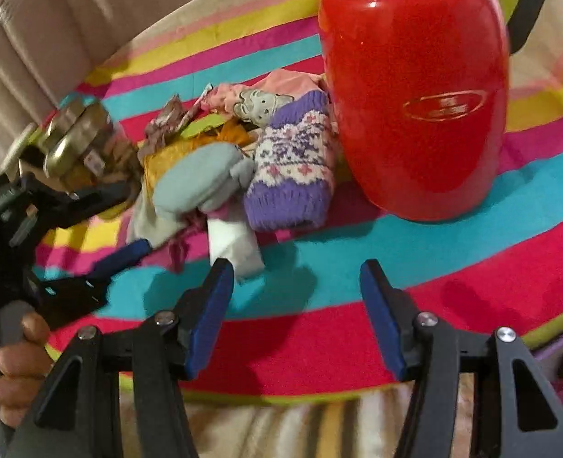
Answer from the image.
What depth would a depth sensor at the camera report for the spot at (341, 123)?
About 17.5 cm
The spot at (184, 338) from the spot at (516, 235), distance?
About 22.4 cm
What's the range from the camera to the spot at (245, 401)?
About 18.8 cm
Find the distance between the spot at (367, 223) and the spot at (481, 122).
About 12.5 cm
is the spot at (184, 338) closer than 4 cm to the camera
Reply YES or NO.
NO
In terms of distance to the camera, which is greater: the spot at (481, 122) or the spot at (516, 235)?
The spot at (516, 235)
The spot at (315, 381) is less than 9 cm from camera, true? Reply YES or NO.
NO
